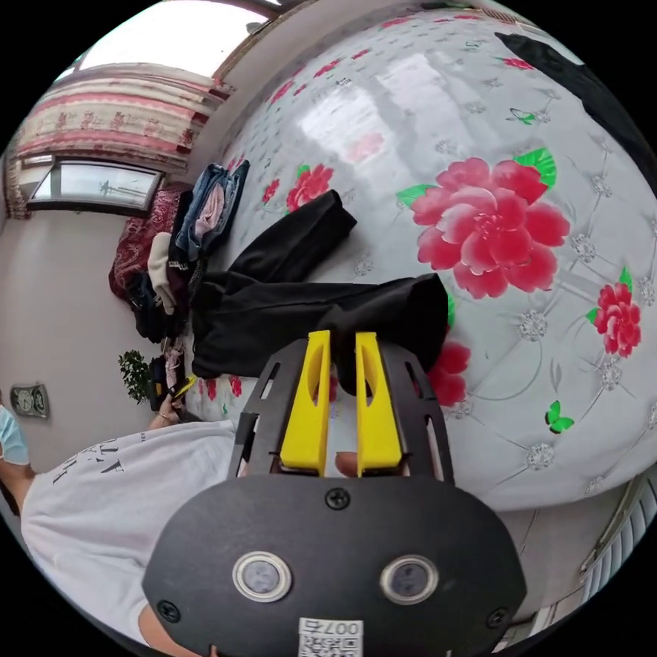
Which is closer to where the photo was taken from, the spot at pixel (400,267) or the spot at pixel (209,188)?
It's the spot at pixel (400,267).
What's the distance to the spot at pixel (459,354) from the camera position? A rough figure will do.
Maybe 8in.
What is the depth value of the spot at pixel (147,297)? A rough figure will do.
About 34in.
